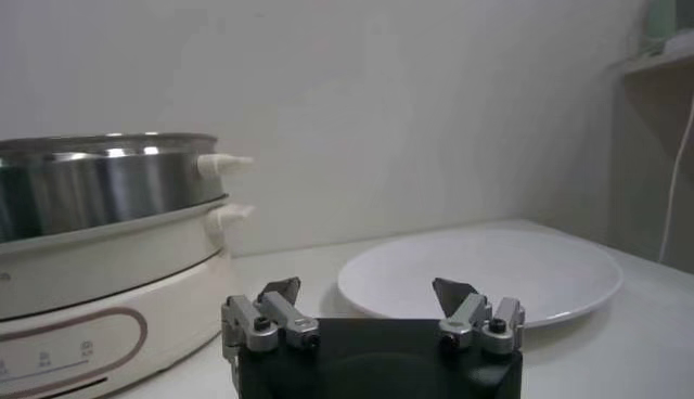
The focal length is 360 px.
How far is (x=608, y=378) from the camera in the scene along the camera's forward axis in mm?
250

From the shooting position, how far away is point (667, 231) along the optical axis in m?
0.741

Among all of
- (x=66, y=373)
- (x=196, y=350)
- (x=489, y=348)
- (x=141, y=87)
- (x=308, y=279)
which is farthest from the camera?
(x=141, y=87)

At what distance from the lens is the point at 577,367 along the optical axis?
26.7 cm

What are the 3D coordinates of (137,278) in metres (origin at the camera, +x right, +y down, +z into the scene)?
(-0.189, 0.068, 0.311)

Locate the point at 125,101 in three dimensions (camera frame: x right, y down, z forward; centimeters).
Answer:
(-43.9, -19.3, 68.4)

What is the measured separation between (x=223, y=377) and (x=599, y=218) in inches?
31.26

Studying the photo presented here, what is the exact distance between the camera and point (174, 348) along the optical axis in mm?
329

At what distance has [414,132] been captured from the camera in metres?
0.714

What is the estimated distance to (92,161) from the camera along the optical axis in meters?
0.285

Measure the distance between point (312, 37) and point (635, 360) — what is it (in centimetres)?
67.1

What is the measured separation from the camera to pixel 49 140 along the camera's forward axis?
27.0cm

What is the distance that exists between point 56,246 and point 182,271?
103 millimetres

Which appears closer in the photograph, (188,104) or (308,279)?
(308,279)

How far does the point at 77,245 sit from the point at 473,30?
718 mm

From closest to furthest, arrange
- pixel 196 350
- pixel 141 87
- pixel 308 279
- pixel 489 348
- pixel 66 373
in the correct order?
pixel 489 348 → pixel 66 373 → pixel 196 350 → pixel 308 279 → pixel 141 87

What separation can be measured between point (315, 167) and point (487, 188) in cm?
35.9

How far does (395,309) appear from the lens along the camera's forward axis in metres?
0.377

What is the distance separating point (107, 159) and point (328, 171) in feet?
1.490

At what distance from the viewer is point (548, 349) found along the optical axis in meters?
0.293

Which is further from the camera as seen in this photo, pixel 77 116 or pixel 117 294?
pixel 77 116

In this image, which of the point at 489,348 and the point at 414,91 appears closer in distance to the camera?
the point at 489,348

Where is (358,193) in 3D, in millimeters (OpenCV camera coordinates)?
(15, -15, 726)
